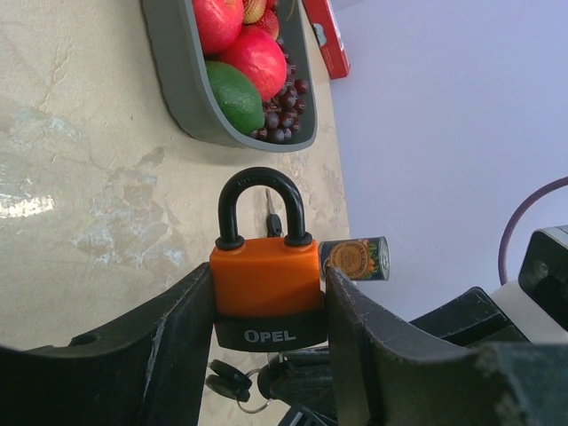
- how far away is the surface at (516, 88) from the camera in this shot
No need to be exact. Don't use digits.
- Sixty-seven centimetres.
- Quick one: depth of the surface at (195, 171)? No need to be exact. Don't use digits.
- Thirty-four centimetres.
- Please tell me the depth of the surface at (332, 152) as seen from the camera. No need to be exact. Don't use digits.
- Seventy-four centimetres.
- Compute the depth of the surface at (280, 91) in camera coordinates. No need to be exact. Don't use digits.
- Forty-two centimetres.
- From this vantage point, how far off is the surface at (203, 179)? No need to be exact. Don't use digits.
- Thirty-five centimetres.
